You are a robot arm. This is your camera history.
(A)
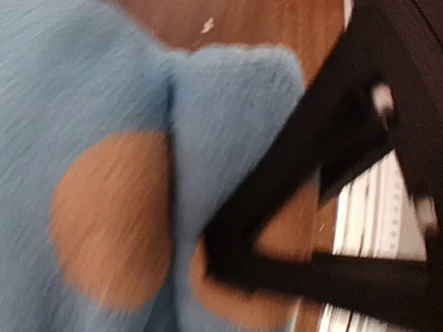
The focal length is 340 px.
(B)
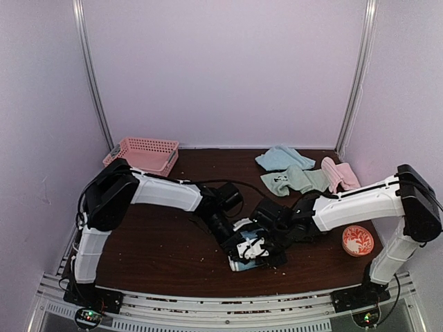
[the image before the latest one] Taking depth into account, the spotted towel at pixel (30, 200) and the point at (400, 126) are 0.082 m apart.
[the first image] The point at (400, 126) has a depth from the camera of 0.051 m.
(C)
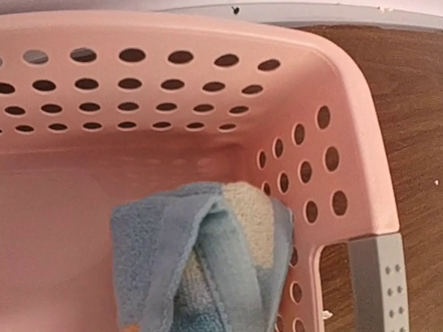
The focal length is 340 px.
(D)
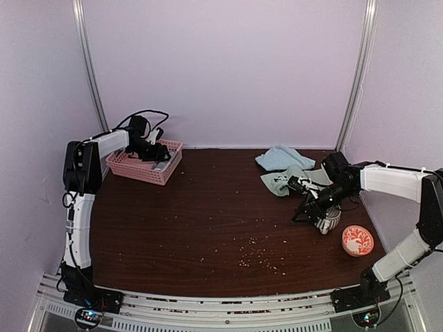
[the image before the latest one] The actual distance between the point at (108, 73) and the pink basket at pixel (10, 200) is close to 0.078 m.
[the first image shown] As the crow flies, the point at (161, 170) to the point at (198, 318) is 0.044 m.
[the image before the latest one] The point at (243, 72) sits 0.112 m from the camera.
